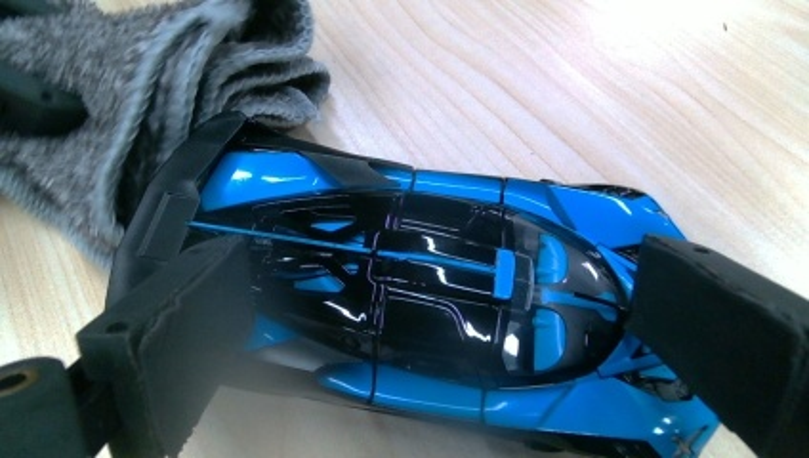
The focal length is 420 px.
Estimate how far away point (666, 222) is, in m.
0.108
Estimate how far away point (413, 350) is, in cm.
8.9
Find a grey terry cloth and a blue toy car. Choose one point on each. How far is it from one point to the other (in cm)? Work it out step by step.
Grey terry cloth: at (165, 65), depth ≈ 11.5 cm
Blue toy car: at (441, 281), depth ≈ 9.0 cm
Difference across the image ≈ 9.4 cm
Depth difference = 11.5 - 9.0 = 2.5 cm
Straight-line distance = √(difference across the image² + depth difference²) = √(9.4² + 2.5²) = 9.7 cm
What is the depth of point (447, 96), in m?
0.158
